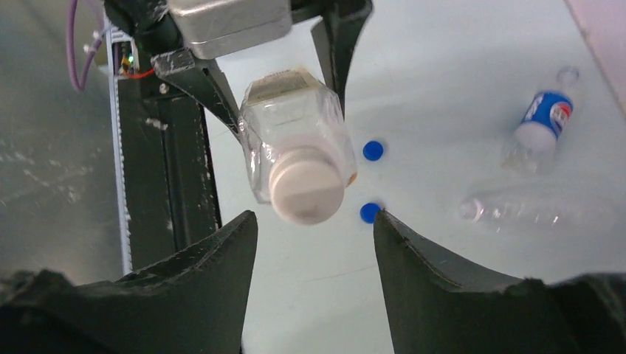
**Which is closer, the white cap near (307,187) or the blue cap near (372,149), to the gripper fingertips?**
My pick is the white cap.

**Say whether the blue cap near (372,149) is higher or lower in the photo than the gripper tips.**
The blue cap near (372,149) is higher in the photo.

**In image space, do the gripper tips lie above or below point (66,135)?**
The gripper tips appear below point (66,135) in the image.

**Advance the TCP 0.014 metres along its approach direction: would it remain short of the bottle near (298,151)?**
yep

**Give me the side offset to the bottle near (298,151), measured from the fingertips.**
0.008 metres to the left, approximately.

